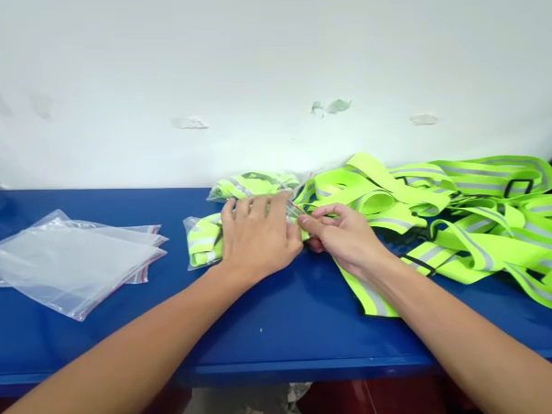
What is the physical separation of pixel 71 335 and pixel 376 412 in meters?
0.970

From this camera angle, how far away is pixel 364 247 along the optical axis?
0.286 metres

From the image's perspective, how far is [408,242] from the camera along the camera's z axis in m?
0.398

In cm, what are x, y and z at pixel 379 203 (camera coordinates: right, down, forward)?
(15.7, -0.6, 45.3)

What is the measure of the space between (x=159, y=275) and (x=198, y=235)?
0.259 feet

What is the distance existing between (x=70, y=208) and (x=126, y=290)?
1.118 feet

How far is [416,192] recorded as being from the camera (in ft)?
1.543

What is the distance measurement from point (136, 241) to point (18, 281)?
5.13 inches

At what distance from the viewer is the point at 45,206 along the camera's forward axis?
0.544 meters

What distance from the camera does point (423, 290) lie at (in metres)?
0.256

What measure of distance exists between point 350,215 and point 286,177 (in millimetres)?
185

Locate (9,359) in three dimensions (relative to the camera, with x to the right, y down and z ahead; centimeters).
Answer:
(-27.0, 20.3, 25.2)

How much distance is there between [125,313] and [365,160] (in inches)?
17.87

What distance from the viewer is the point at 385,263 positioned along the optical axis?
0.904ft

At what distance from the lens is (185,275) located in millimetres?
333

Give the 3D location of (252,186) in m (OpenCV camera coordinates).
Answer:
(-0.038, -0.042, 0.462)

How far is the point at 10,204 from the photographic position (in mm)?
522

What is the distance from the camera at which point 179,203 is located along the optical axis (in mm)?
532
